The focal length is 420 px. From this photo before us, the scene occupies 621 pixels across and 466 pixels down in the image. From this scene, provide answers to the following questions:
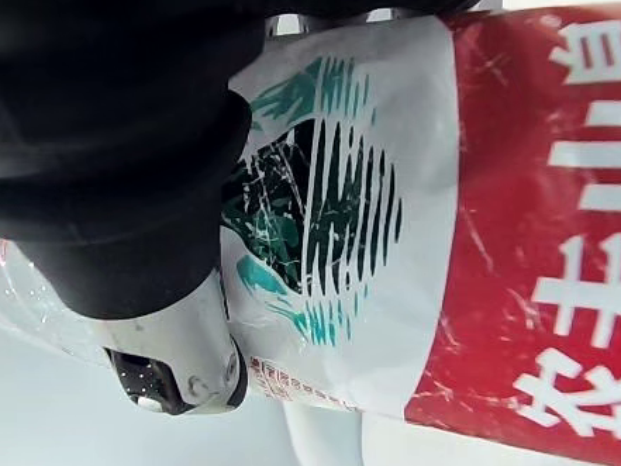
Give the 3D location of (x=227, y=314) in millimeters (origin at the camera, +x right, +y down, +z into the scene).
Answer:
(-16, 15, 78)

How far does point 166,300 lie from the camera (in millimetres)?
61

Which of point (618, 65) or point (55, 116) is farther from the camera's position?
point (618, 65)

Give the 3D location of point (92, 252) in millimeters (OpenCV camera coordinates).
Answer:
(-28, 3, 52)

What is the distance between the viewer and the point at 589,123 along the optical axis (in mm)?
60

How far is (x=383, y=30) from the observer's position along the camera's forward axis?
0.068 m

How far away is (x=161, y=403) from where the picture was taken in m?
0.070

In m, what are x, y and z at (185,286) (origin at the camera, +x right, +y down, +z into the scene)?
(-0.019, 0.008, 0.063)

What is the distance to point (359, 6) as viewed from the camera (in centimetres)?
6.5

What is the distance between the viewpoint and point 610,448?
70mm

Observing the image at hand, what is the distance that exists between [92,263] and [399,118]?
0.154 feet

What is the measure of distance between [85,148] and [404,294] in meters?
0.047

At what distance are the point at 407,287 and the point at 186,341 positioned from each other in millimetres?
35

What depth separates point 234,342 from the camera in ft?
0.263

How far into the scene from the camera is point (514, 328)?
0.061 meters

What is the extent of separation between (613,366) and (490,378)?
0.60 inches

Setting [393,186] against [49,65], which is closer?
[49,65]

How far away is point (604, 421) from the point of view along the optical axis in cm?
6.7

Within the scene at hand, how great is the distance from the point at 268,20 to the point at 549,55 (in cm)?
3.8

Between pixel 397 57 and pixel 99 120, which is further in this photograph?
pixel 397 57
